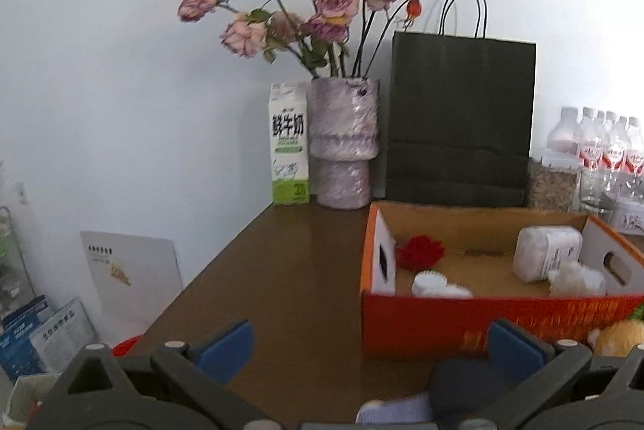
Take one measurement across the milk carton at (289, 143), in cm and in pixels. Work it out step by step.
Actual span: about 7.0 cm
Endpoints: (270, 144), (307, 143)
Span in pixels = sqrt((307 - 270)^2 + (144 - 143)^2) = 37 px
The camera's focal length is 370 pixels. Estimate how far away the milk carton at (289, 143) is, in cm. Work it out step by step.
Depth = focal length * actual span / span in pixels = 370 * 7.0 / 37 = 70.0 cm
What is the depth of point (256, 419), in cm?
6.1
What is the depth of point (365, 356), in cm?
32.0
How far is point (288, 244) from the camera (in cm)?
53.8
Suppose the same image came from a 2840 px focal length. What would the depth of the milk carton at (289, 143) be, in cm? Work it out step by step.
Depth = focal length * actual span / span in pixels = 2840 * 7.0 / 37 = 537.3 cm
